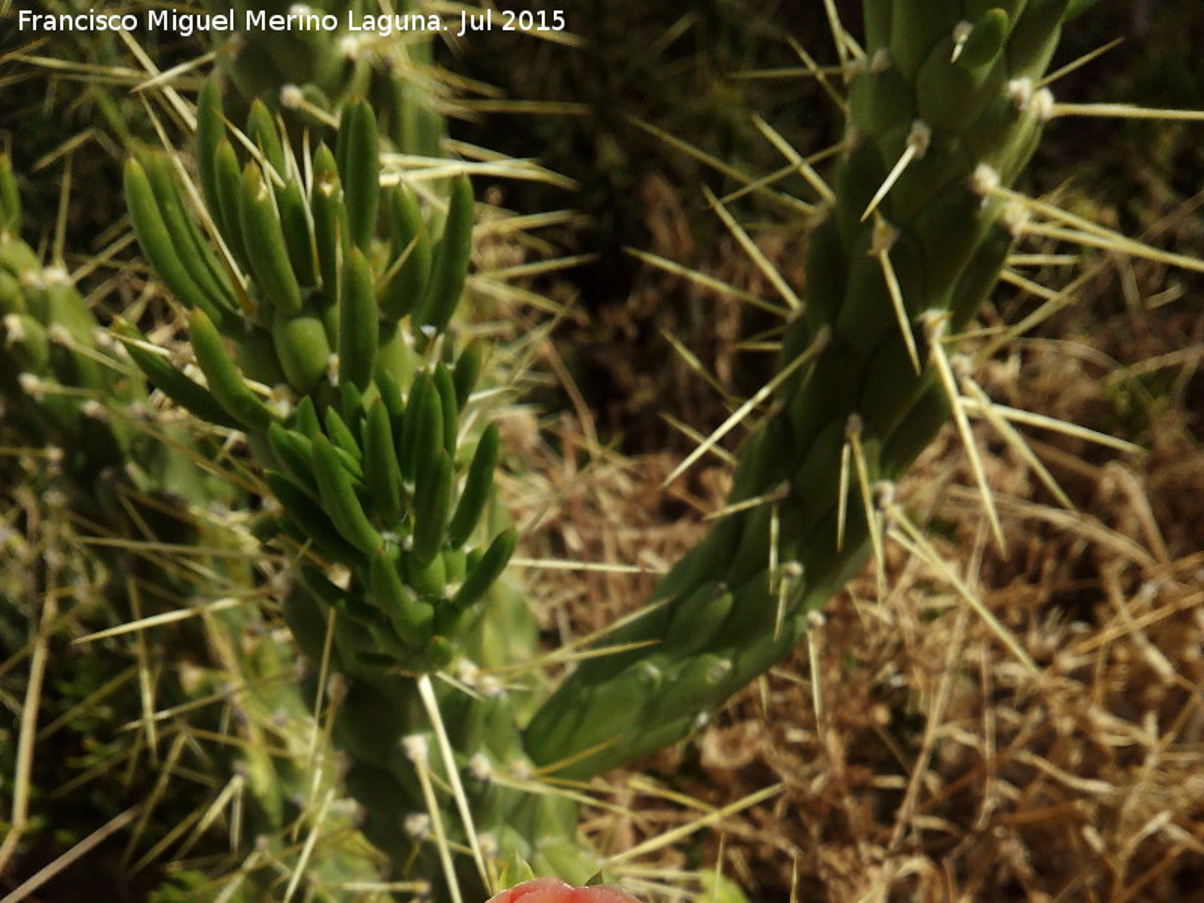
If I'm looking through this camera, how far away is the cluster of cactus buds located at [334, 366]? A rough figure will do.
45 centimetres
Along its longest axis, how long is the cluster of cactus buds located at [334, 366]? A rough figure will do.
15 centimetres
